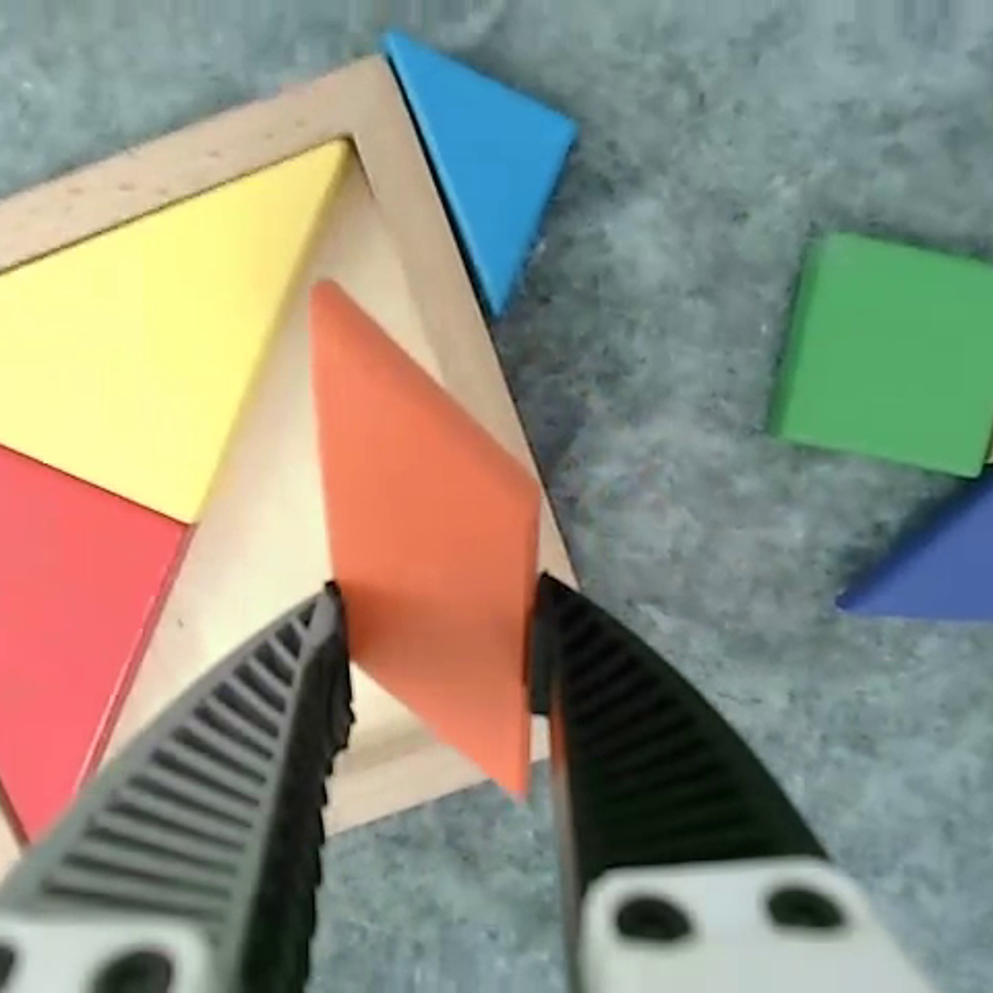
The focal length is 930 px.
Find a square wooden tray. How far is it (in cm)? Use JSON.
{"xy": [83, 197], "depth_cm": 15.2}
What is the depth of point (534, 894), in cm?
17.6
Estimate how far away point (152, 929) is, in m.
0.073
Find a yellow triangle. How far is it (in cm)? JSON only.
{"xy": [125, 342], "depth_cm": 15.9}
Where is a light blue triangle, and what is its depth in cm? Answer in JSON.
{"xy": [485, 145], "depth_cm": 15.0}
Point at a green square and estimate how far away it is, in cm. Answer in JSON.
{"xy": [898, 352], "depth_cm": 15.0}
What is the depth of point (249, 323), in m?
0.157
